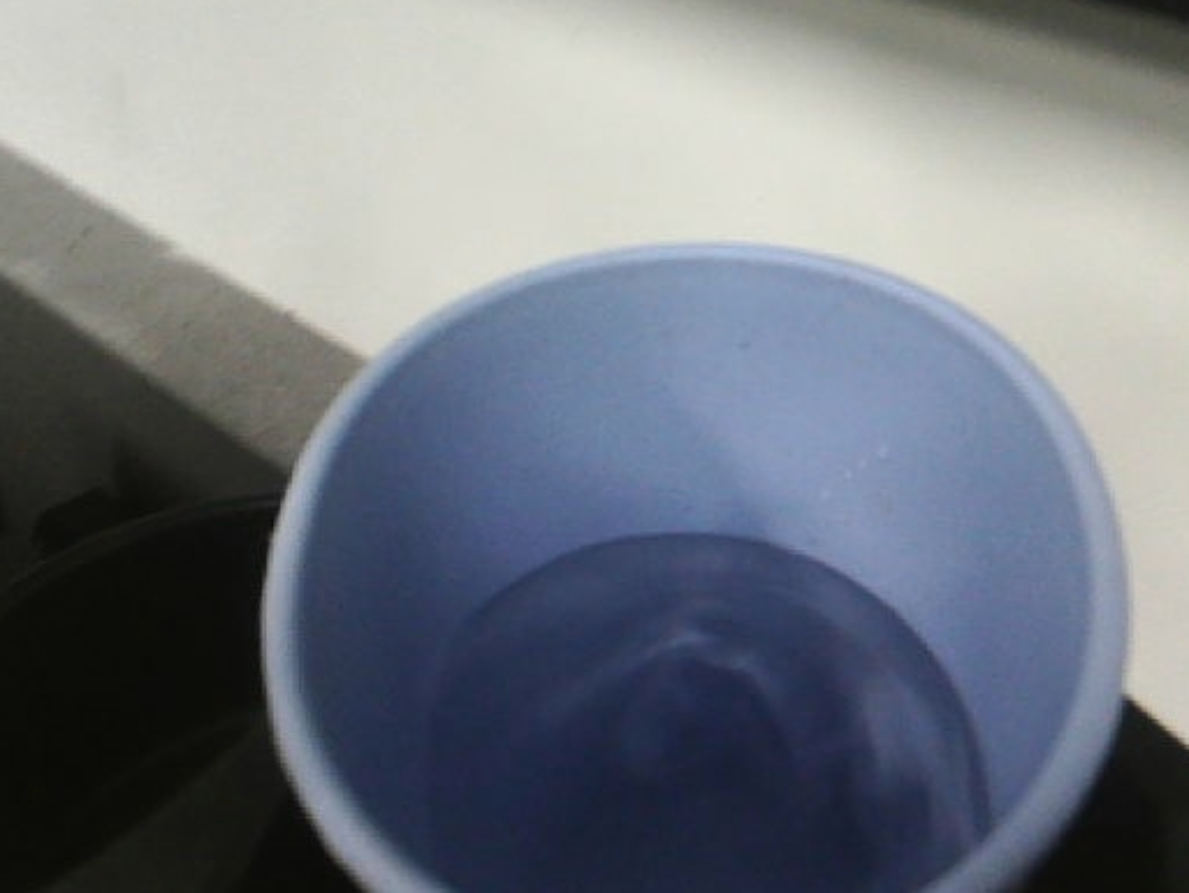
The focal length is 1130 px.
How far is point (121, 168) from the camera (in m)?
0.720
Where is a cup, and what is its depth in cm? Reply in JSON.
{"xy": [696, 430], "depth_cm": 13.8}
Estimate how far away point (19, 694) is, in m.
0.289
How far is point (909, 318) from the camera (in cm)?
12.0
